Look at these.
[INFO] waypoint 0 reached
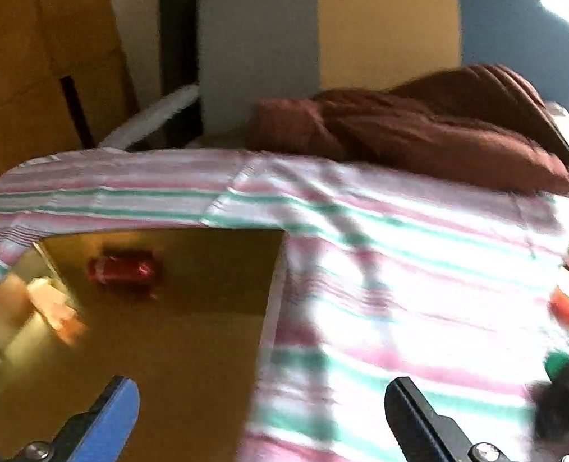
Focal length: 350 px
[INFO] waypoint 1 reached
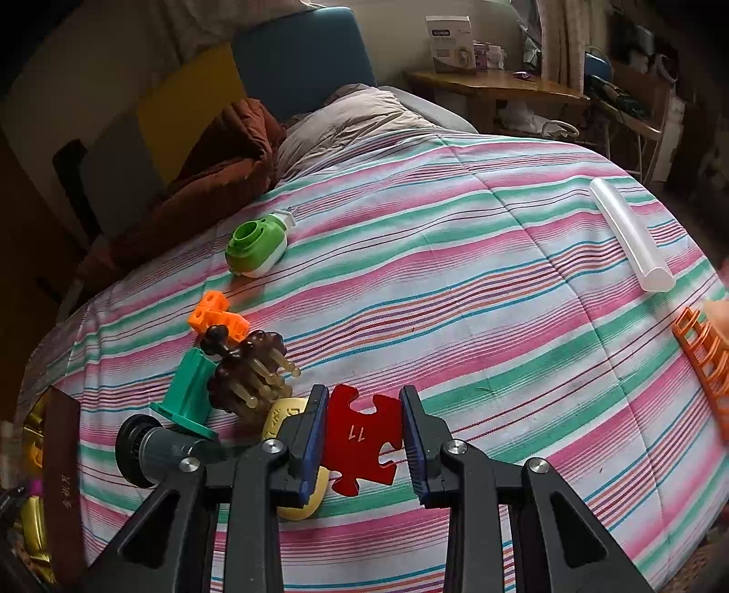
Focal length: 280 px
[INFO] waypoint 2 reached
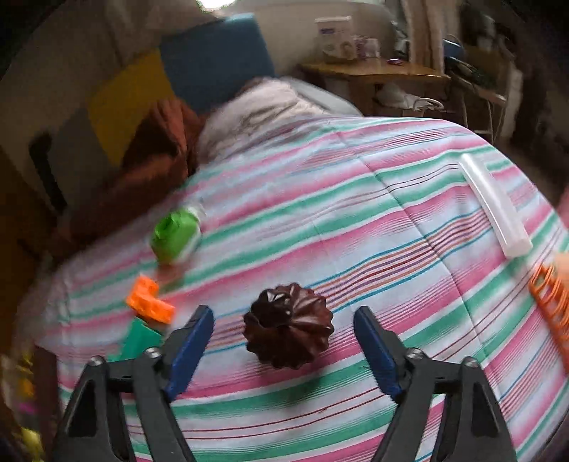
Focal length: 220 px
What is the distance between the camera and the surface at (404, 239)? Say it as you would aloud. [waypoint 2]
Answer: eighteen centimetres
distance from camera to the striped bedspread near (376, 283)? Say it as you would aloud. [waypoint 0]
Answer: twenty-seven centimetres
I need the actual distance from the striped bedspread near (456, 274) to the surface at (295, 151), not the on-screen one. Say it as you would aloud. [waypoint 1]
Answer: forty-four centimetres
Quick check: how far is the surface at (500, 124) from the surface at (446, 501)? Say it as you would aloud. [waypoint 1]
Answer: ninety-eight centimetres
